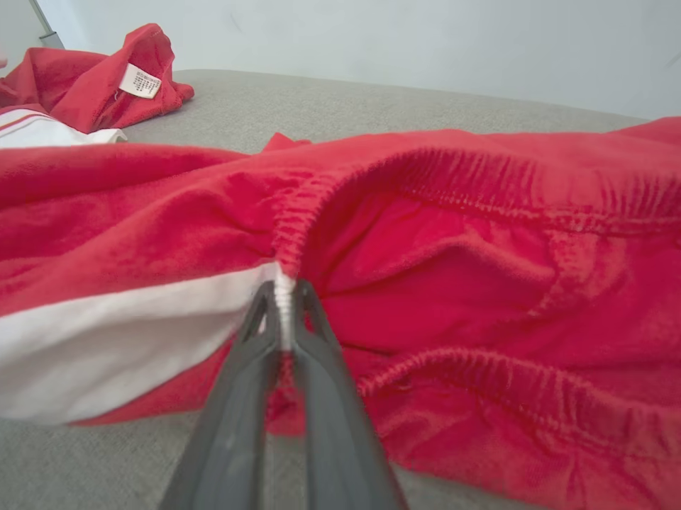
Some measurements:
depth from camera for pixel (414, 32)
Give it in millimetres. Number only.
461
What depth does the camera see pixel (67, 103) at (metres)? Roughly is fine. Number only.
0.29
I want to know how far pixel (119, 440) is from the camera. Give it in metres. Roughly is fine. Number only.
0.11
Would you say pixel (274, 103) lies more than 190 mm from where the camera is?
yes
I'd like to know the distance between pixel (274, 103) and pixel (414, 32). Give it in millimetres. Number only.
280
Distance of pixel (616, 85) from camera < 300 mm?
no
